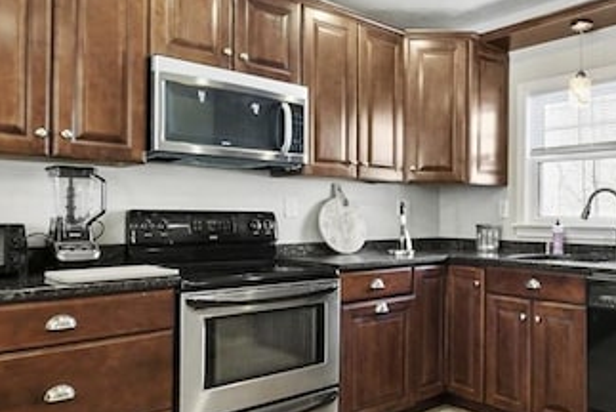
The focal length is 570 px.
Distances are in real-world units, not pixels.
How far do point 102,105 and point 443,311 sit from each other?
2.09 metres

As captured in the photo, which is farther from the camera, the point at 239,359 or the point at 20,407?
the point at 239,359

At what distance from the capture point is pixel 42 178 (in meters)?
2.83

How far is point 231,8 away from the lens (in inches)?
117

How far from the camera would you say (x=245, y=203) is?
3.38 m

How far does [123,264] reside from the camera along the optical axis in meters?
2.93

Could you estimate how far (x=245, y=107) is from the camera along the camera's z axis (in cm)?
293

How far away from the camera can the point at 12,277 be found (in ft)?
8.35

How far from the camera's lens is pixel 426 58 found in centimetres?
366

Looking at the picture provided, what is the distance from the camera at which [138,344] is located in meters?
2.37

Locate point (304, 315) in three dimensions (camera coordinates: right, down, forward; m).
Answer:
(0.00, 0.52, 2.78)

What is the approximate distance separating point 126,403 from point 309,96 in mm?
1788

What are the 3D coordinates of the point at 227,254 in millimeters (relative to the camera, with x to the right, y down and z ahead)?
(-401, 264, 3225)

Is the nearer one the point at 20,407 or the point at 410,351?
the point at 20,407

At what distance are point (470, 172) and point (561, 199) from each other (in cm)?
64

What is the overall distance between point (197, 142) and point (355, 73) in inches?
44.7

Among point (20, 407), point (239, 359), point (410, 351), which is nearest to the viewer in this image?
point (20, 407)

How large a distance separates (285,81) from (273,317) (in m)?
1.27

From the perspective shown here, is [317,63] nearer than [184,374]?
No

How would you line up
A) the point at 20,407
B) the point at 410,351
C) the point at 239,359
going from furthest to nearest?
the point at 410,351 > the point at 239,359 > the point at 20,407

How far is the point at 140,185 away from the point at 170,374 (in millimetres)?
1022

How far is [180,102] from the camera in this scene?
2748 millimetres

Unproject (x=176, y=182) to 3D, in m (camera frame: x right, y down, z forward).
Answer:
(-0.64, -0.12, 3.16)
